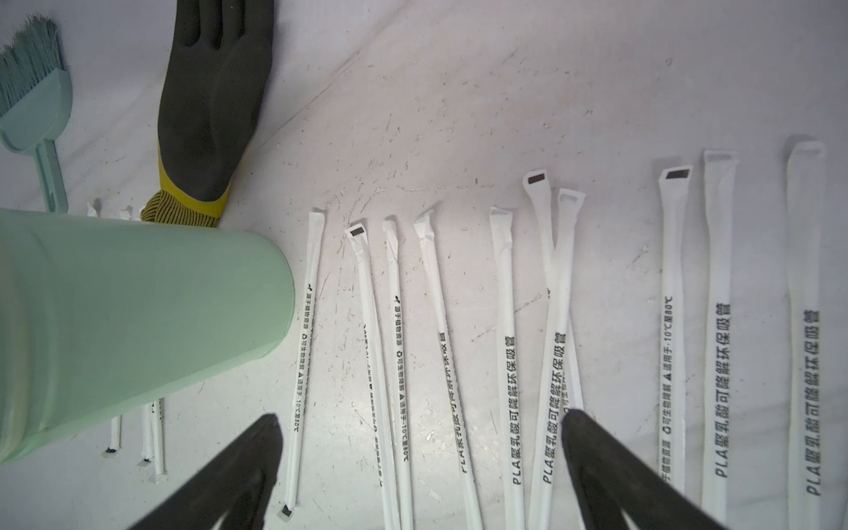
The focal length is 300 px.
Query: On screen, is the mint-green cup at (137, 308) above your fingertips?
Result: Yes.
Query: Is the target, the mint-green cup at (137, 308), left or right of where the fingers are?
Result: Left.
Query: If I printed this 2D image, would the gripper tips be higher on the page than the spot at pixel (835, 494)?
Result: Yes.
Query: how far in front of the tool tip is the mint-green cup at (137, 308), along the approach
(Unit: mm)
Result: 51 mm.
